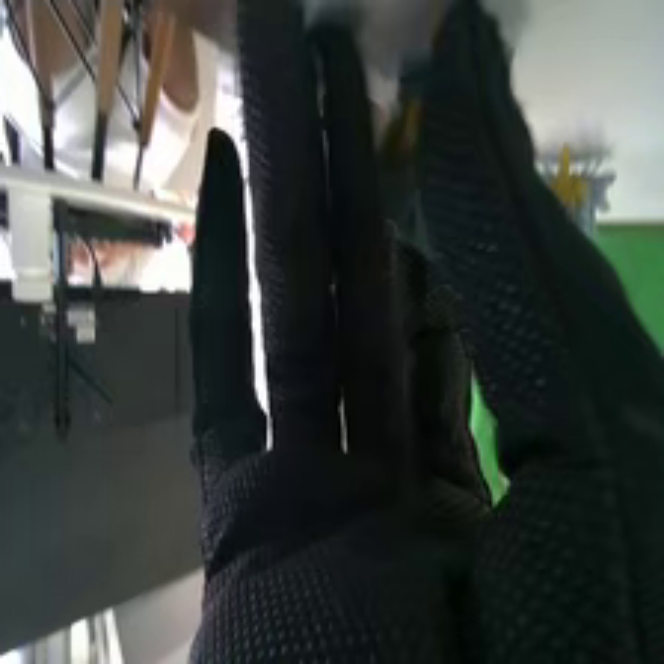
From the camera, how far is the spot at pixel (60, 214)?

Depth: 51.1 cm.

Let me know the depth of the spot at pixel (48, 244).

I'd say 50.5 cm.

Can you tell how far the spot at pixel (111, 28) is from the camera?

56.0 cm or so.

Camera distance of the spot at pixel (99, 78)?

Approximately 58.0 cm.

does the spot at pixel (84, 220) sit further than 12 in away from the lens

Yes.

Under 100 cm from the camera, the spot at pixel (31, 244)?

Yes.

